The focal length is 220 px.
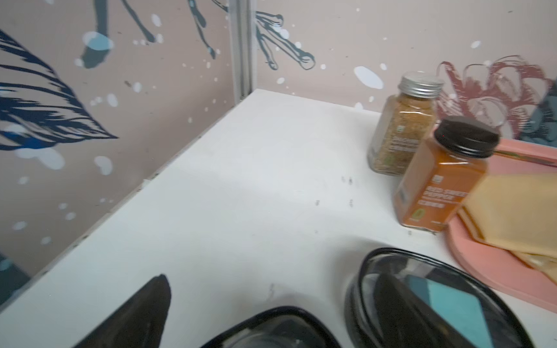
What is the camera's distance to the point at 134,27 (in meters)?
0.26

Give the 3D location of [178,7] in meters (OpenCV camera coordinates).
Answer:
(-0.149, -0.232, 0.308)

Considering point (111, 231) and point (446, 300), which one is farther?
point (111, 231)

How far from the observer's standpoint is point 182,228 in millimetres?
226

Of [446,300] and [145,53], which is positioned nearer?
[446,300]

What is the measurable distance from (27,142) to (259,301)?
25.2 cm

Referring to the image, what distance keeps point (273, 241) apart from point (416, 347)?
6.13 inches

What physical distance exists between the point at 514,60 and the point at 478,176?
335mm

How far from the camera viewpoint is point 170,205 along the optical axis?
0.25m

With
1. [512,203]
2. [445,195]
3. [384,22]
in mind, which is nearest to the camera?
[445,195]

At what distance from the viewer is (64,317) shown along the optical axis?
16.7cm

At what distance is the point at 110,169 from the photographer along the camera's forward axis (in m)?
0.28

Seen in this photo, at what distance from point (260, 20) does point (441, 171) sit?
431 mm

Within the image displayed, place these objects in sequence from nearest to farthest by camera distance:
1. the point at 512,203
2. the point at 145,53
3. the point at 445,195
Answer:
the point at 445,195 < the point at 512,203 < the point at 145,53

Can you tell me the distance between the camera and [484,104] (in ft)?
1.34

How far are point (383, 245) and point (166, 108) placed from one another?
346 millimetres

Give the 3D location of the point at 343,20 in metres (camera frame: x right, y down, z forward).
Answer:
(0.122, -0.272, 0.402)

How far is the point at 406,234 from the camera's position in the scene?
0.775 ft

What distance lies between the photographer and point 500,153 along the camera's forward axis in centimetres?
34.3

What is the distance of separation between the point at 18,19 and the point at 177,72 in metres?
0.18

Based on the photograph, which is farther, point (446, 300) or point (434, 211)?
point (434, 211)

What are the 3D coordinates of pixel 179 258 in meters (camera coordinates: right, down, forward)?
(-0.092, 0.073, 0.204)

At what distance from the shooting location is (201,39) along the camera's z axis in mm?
369
